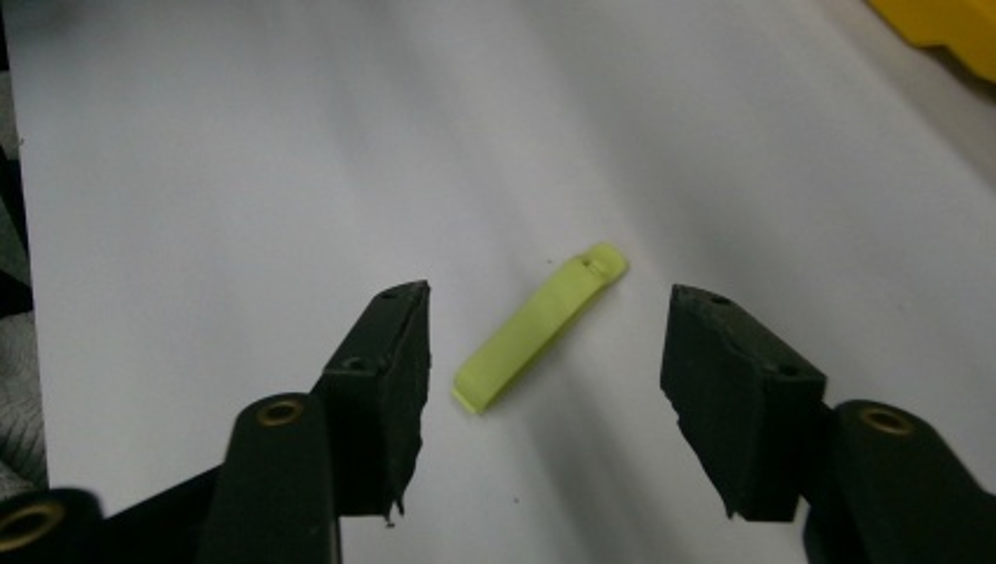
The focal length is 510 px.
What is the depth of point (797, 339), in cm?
15.0
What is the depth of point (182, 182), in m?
0.199
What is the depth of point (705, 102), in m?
0.183
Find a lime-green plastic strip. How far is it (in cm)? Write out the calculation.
Pixel: (569, 292)
Endpoints: (459, 400), (615, 247)
Span in pixels = √((615 − 459)² + (400 − 247)²) = 219 px
True span ≈ 6.8 cm
Distance = focal length × true span ÷ span in pixels = 510 × 6.8 ÷ 219 = 15.8 cm
